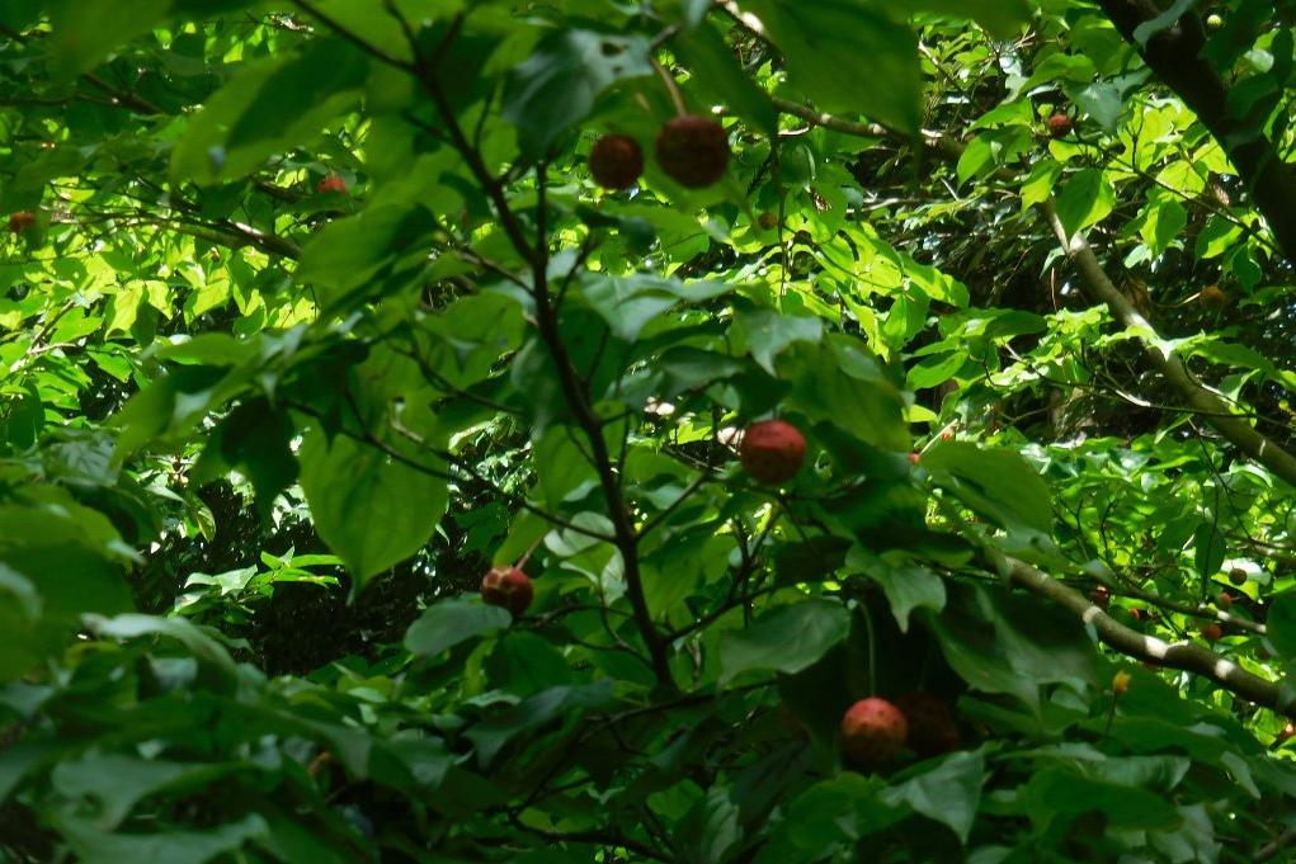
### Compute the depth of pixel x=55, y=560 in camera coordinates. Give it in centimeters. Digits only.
59

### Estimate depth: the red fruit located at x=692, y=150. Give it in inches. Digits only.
24

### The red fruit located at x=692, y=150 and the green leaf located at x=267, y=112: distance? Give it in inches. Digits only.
5

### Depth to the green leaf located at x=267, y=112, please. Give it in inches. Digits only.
23

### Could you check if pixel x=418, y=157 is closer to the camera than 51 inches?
Yes

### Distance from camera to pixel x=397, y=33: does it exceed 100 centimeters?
No

